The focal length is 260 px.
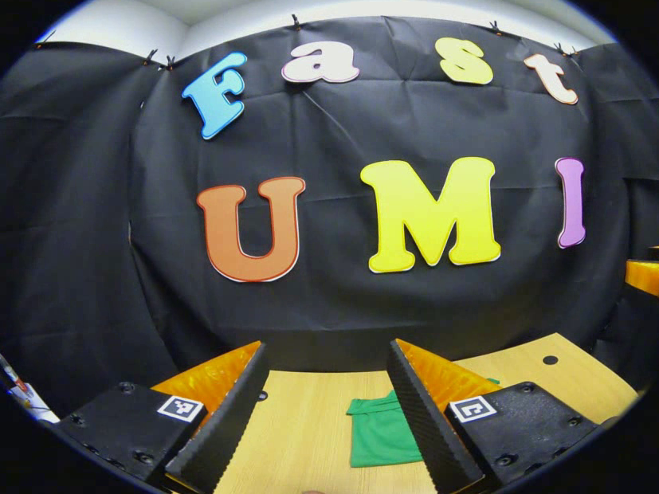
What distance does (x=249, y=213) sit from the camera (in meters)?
0.618

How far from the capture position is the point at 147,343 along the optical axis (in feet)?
1.901

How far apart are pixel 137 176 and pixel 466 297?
0.989 m

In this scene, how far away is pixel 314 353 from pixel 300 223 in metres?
0.393

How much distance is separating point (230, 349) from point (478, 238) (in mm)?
754

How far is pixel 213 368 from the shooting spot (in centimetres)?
10.5

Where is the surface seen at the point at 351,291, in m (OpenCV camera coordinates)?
(0.052, 0.119, 0.592)

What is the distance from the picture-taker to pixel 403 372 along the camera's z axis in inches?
4.34

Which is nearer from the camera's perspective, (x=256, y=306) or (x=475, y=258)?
(x=475, y=258)

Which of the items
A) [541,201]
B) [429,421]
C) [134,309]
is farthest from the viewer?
[134,309]

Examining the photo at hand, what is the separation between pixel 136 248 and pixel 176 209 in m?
0.182

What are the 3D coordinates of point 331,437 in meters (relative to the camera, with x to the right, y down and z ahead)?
(0.000, 0.450, 0.391)

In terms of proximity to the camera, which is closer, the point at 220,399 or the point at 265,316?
the point at 220,399

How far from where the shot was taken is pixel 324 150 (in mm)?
594

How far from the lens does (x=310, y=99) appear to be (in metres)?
0.580

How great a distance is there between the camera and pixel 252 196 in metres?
0.619

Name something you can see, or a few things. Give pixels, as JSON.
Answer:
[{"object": "green shirt", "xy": [382, 437]}]

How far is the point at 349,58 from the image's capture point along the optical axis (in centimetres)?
54.3
